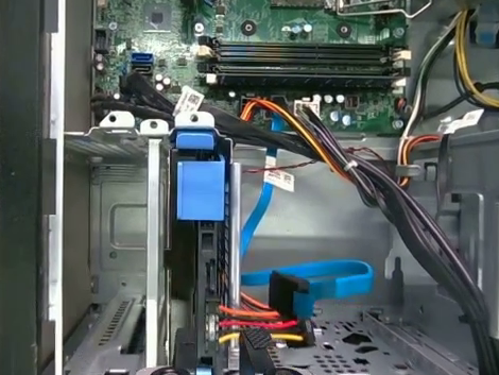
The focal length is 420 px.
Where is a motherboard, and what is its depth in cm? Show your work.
Pixel: (214, 10)
Opposite edges: (96, 30), (406, 30)
Size in pixels = 406 - 96 = 310 px
Physical size: about 24.2 cm
Depth = focal length * physical size / size in pixels = 420 * 24.2 / 310 = 32.8 cm
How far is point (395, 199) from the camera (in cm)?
25.4
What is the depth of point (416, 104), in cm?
32.5
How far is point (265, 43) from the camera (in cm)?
32.5
